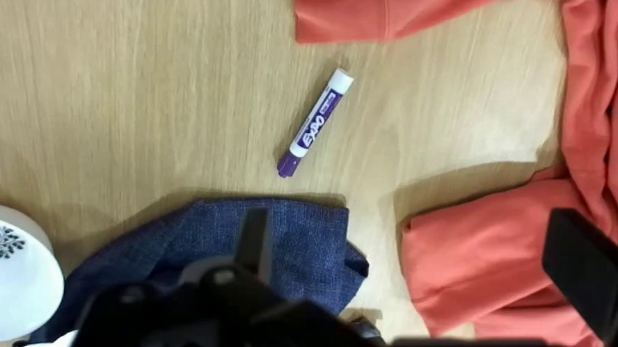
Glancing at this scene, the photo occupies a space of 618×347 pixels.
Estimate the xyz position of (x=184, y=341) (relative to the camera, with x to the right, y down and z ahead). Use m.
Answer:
(-0.027, 0.037, 0.113)

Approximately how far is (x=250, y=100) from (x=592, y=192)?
381mm

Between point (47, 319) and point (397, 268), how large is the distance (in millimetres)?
369

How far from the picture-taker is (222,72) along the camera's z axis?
45.2 cm

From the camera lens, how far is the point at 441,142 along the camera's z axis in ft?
1.718

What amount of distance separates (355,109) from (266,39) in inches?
4.33

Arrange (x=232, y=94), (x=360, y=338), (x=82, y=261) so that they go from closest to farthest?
(x=360, y=338) < (x=232, y=94) < (x=82, y=261)

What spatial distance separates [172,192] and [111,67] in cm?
13.4

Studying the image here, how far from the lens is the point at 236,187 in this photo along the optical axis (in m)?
0.512

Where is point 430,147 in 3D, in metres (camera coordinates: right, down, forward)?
(0.125, -0.027, 0.524)

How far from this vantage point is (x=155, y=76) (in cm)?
44.5

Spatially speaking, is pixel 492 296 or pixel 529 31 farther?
pixel 492 296

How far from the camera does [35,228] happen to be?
46.5 centimetres

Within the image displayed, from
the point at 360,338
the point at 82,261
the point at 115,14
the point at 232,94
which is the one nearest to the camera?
the point at 360,338

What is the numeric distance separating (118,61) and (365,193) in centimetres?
27.2

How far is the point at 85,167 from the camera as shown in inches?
18.80

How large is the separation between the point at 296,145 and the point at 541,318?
346mm

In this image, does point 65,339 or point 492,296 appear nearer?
point 65,339

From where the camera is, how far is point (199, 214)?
50.7 cm

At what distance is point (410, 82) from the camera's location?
484 mm

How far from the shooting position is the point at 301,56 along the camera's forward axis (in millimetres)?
456

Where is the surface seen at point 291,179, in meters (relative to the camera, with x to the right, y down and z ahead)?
(-0.018, 0.006, 0.519)

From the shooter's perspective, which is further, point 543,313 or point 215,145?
point 543,313
